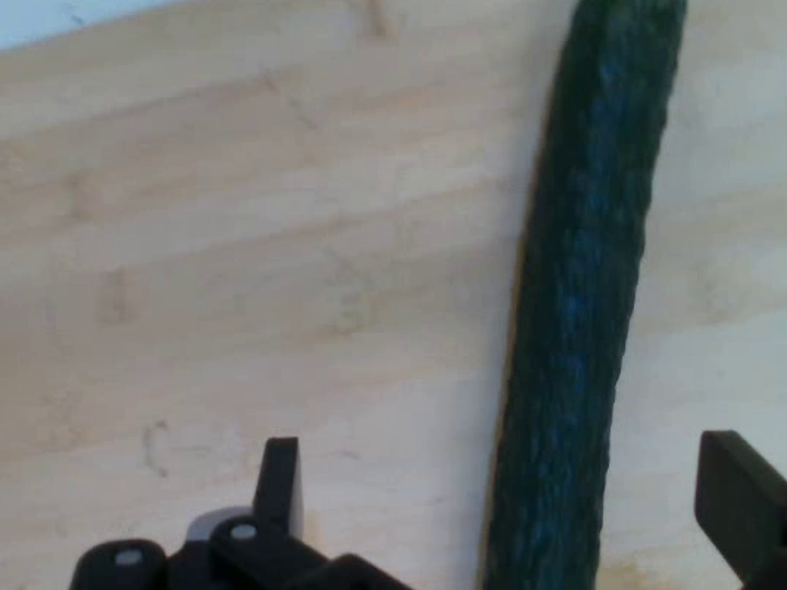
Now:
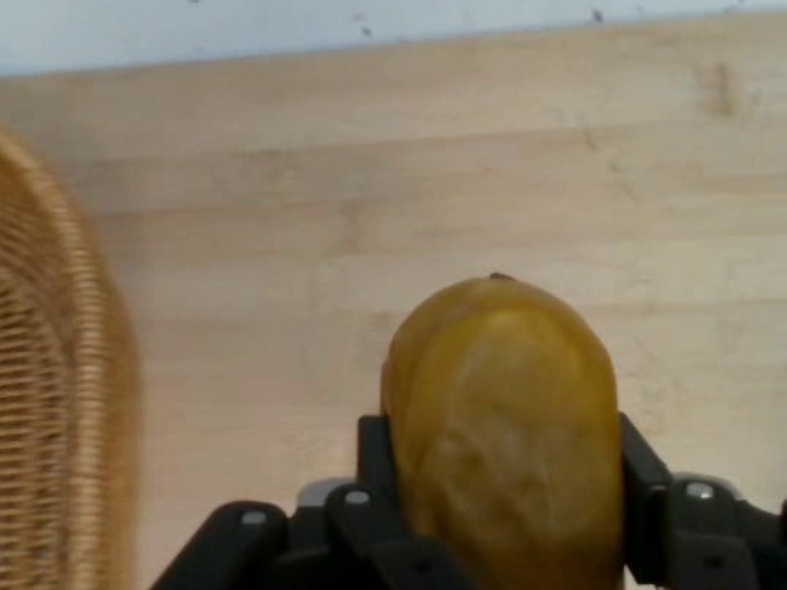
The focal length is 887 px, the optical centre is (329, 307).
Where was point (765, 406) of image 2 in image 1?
[438, 287]
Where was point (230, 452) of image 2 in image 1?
out of view
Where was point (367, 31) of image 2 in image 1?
[76, 18]
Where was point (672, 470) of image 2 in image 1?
[369, 357]
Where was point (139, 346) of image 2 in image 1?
out of view
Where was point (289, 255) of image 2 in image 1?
[24, 235]
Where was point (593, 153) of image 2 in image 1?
[275, 93]
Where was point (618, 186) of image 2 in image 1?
[299, 118]
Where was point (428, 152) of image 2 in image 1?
[135, 118]
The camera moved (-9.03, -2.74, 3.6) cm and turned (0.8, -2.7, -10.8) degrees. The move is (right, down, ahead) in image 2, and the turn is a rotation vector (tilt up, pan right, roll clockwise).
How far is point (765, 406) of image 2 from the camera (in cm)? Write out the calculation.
Same point in image 1: (438, 287)
Lens distortion: small
With the camera's turn undone = (438, 287) rotated by (-0.8, 2.7, 10.8) degrees = (481, 324)
Disparity in x = 481 - 765 = -284 px
Pixels from centre = 481 - 329 = 152 px
Depth = (focal length * move right - pixels from centre * move ahead) / disparity = (887 * (-9.03) - 152 * 3.6) / (-284) = (-8009.61 - 547.2) / (-284) = -8556.81 / (-284) = 30.1 cm
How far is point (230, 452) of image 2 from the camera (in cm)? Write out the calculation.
Same point in image 1: out of view, so can't triangulate
Estimated depth ~ 34.3 cm
